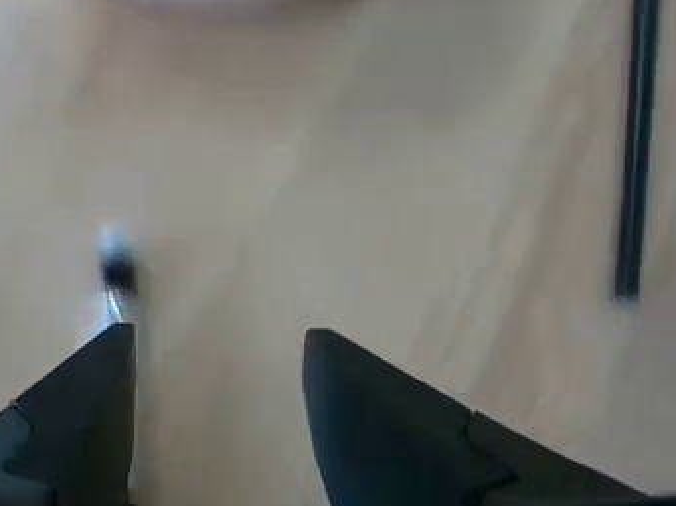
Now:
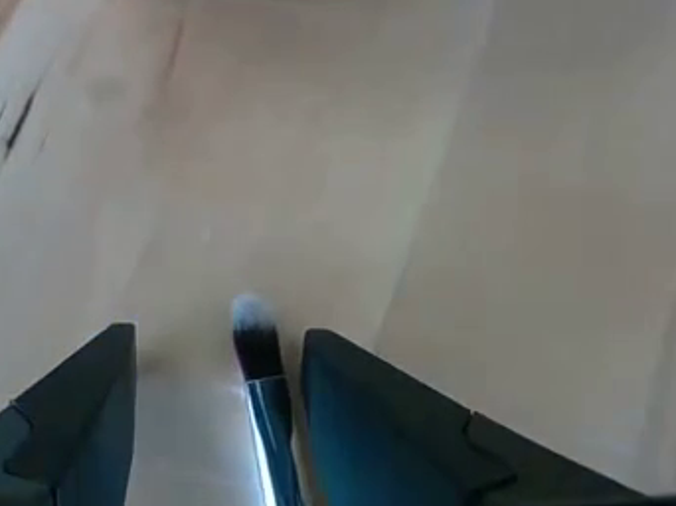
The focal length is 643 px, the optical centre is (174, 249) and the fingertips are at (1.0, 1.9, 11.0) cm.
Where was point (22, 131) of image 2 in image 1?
out of view
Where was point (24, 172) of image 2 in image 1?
out of view
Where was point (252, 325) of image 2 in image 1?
[116, 255]
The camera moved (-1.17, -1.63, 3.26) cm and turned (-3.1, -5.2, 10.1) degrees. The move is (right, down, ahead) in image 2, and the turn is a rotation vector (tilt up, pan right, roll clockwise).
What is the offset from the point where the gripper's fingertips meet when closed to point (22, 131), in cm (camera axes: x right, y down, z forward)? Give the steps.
In image 1: out of view, so can't triangulate
Estimated depth ≈ 12.6 cm
Right of the camera = (x − centre x) × depth / focal length = (22 − 174) × 12.6 / 643 = -3.0 cm
Down from the camera = (y − centre y) × depth / focal length = (131 − 249) × 12.6 / 643 = -2.3 cm
From the fingertips = (right, down, depth) − fingertips = (-3.0, -2.3, 12.6) − (1.0, 1.9, 11.0) = (-4.0, -4.2, 1.6) cm
Between the fingers? no
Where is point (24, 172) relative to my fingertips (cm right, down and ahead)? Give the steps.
In image 1: out of view, so can't triangulate
Estimated depth ≈ 12.4 cm
Right of the camera = (x − centre x) × depth / focal length = (24 − 174) × 12.4 / 643 = -2.9 cm
Down from the camera = (y − centre y) × depth / focal length = (172 − 249) × 12.4 / 643 = -1.5 cm
From the fingertips = (right, down, depth) − fingertips = (-2.9, -1.5, 12.4) − (1.0, 1.9, 11.0) = (-3.9, -3.4, 1.4) cm
Between the fingers? no
